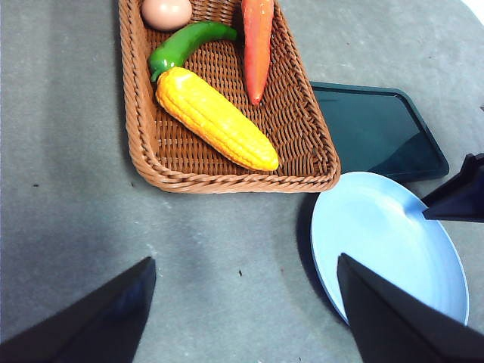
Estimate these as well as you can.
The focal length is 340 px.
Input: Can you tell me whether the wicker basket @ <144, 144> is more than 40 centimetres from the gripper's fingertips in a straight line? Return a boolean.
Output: false
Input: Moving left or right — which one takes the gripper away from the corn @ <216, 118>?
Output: right
